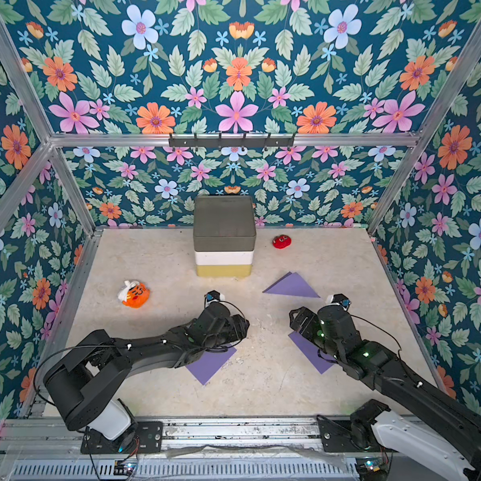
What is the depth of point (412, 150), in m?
0.965
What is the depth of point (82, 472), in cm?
71.3
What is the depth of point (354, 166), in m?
1.049
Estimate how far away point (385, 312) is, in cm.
98.9
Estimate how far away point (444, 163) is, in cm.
87.1
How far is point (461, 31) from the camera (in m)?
0.744
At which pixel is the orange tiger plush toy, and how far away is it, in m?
(134, 294), 0.964 m
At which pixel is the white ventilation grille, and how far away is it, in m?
(253, 469), 0.713 m
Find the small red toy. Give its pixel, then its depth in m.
(281, 242), 1.138 m
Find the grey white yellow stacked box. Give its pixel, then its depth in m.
(225, 226), 1.189 m
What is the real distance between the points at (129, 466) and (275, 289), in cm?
65.6
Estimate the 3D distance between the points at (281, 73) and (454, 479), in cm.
95.8
